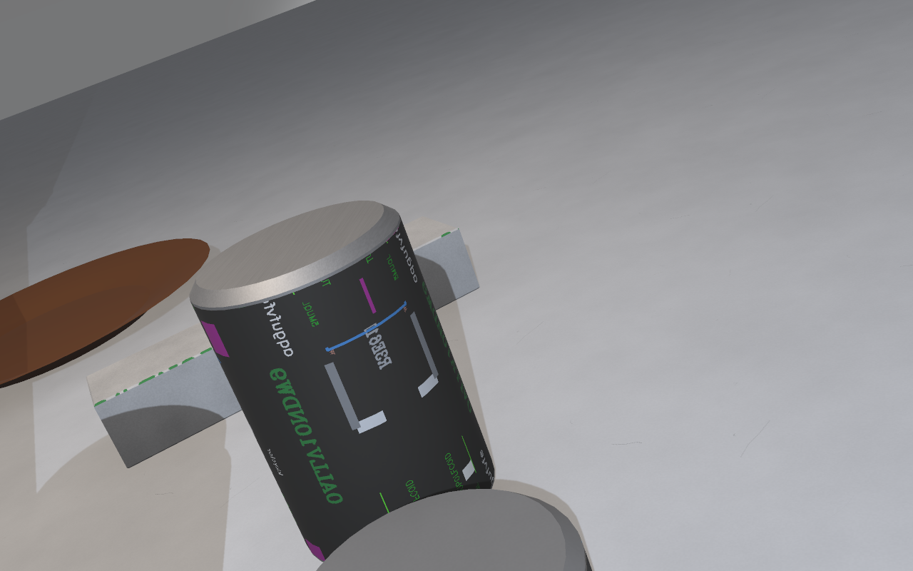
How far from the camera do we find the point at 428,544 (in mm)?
268

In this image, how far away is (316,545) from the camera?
1.078ft

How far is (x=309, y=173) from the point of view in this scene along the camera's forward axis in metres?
0.96

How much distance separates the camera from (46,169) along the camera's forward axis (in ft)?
5.95

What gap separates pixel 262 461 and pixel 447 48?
114.7 centimetres

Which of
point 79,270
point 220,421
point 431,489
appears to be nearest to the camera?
point 431,489

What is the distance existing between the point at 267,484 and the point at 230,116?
1.30 metres

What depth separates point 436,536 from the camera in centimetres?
27.0

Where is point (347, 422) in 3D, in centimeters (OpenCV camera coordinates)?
(-3.4, 4.3, 29.8)

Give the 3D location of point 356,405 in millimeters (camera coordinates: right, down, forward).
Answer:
(-31, 37, 297)

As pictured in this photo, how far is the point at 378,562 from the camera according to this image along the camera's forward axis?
268 millimetres

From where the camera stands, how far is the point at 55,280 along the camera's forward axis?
2.706 feet

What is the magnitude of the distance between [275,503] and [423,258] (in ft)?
0.55

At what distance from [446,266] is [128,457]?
188 millimetres

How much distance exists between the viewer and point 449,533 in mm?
269

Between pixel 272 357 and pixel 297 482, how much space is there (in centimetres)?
4.9

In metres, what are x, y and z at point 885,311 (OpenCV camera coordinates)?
(0.165, 0.010, 0.367)

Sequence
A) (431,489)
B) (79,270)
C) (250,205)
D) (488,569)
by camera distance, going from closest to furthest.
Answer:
(488,569), (431,489), (79,270), (250,205)

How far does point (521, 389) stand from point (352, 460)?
0.395 ft

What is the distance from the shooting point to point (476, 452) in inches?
13.06

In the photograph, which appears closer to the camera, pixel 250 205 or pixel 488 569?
pixel 488 569

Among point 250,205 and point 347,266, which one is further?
point 250,205

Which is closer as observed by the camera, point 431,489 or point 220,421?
point 431,489
